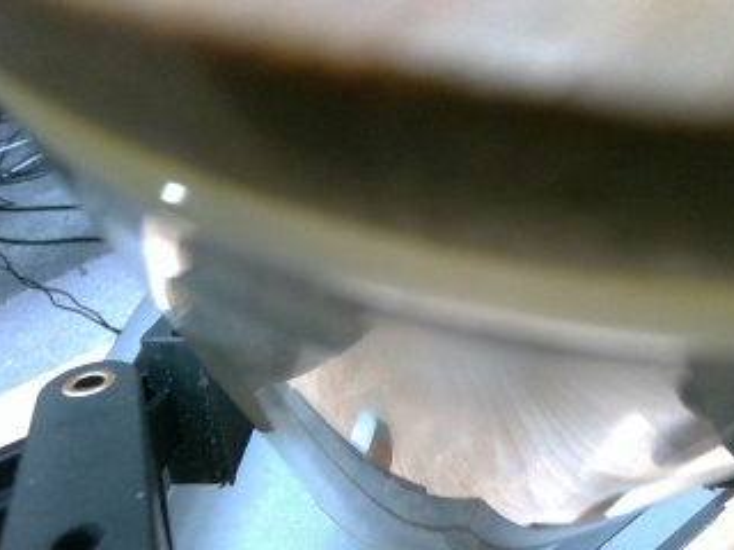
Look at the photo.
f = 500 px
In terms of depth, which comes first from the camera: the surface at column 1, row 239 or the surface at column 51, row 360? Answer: surface at column 51, row 360
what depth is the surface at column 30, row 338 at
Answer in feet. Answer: 3.9
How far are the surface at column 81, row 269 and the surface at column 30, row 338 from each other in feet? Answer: 0.7
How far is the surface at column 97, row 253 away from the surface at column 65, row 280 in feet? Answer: 0.3
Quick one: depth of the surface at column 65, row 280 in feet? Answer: 4.3
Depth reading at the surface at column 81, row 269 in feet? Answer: 4.3
